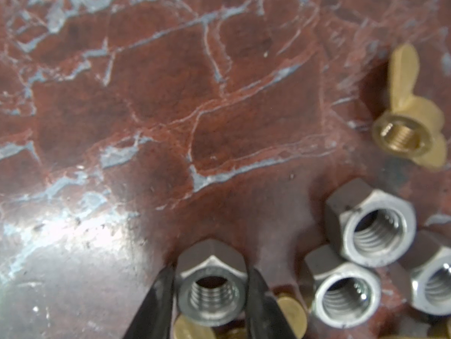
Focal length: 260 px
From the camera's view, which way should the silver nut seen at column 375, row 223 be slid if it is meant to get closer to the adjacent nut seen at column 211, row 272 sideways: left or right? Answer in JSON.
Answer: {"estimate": "left"}
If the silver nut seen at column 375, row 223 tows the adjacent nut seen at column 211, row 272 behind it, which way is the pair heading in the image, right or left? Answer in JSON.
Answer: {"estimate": "right"}
